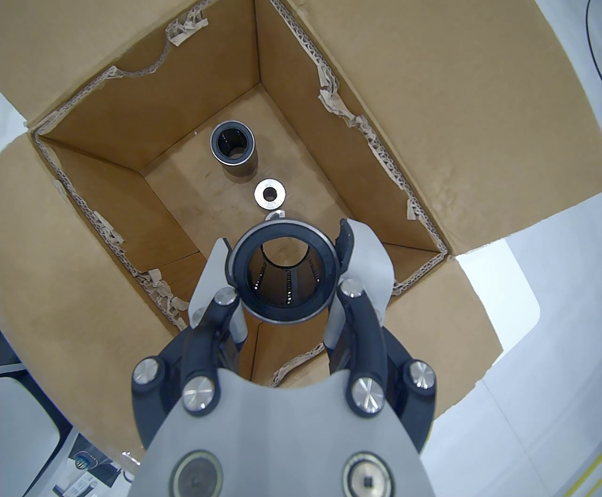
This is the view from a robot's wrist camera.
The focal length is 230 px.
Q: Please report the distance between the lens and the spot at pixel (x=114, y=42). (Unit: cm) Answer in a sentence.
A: The camera's distance to the spot at pixel (x=114, y=42) comes out to 15.9 cm.
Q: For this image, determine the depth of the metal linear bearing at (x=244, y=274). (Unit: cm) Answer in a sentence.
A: Looking through the camera, the metal linear bearing at (x=244, y=274) is about 10.4 cm away.
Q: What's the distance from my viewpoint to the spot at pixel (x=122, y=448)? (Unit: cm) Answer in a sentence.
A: The spot at pixel (x=122, y=448) sits 17.7 cm from the camera.
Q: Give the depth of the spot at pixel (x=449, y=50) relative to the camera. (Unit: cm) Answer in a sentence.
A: From the lens, the spot at pixel (x=449, y=50) is about 13.8 cm away.
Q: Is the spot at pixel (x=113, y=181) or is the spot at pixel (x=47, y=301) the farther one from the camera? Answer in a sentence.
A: Out of the spot at pixel (x=113, y=181) and the spot at pixel (x=47, y=301), the one further from the camera is the spot at pixel (x=113, y=181).
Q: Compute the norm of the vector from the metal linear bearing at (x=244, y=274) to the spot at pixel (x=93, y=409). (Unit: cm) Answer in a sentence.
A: The segment joining the metal linear bearing at (x=244, y=274) and the spot at pixel (x=93, y=409) has a length of 20.3 cm.
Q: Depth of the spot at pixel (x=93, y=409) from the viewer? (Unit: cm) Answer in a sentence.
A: Along the camera's viewing axis, the spot at pixel (x=93, y=409) is 17.2 cm out.
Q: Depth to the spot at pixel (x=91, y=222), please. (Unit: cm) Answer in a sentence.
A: The spot at pixel (x=91, y=222) sits 17.3 cm from the camera.
